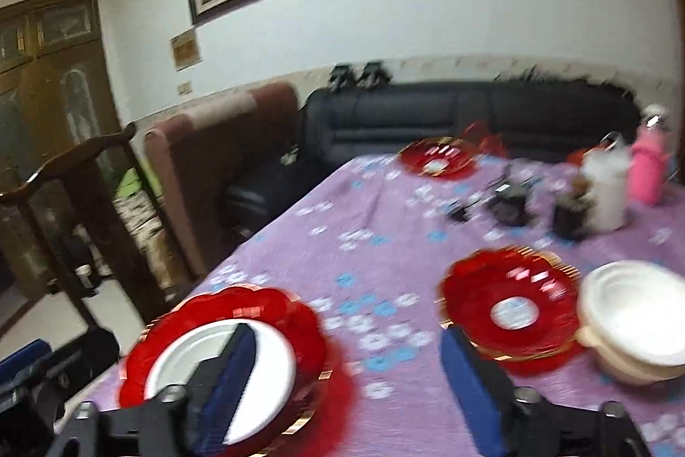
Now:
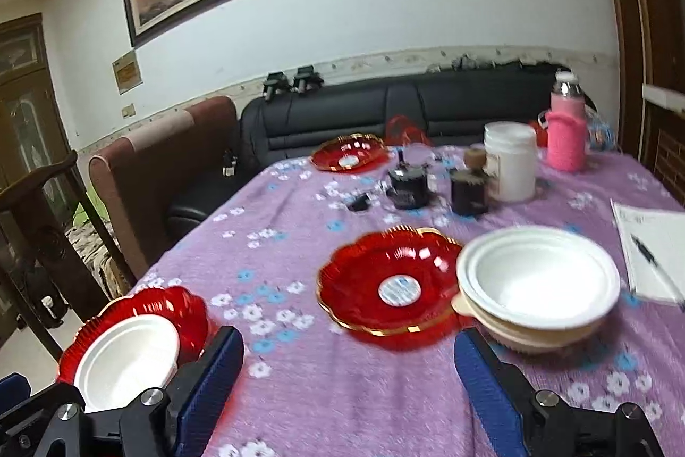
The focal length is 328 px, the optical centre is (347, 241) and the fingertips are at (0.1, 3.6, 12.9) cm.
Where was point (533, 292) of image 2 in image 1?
[644, 328]
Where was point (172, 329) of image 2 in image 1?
[279, 338]
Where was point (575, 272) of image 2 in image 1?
[675, 311]
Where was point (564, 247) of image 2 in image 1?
[667, 286]
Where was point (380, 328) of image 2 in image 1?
[501, 352]
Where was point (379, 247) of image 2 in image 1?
[494, 265]
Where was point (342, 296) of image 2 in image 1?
[462, 314]
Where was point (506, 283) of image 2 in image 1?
[621, 317]
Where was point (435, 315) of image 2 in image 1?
[554, 343]
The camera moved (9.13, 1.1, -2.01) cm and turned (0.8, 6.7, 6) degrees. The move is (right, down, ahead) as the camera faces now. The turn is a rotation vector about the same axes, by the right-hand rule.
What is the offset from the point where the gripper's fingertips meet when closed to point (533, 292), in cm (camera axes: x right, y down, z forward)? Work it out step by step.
In image 1: (644, 328)
Lens distortion: too large to triangulate
Depth ≈ 29.0 cm
Right of the camera ≈ 18.8 cm
Down from the camera ≈ 5.1 cm
From the fingertips = (right, down, depth) - fingertips = (18.8, 5.1, 29.0) - (0.1, 3.6, 12.9) = (18.7, 1.5, 16.1) cm
Is that point where the fingertips would close? no
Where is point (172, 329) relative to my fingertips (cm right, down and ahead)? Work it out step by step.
In image 1: (279, 338)
Lens distortion: too large to triangulate
Depth ≈ 27.5 cm
Right of the camera ≈ -16.8 cm
Down from the camera ≈ 8.4 cm
From the fingertips = (right, down, depth) - fingertips = (-16.8, 8.4, 27.5) - (0.1, 3.6, 12.9) = (-16.9, 4.8, 14.6) cm
Is that point where the fingertips would close? no
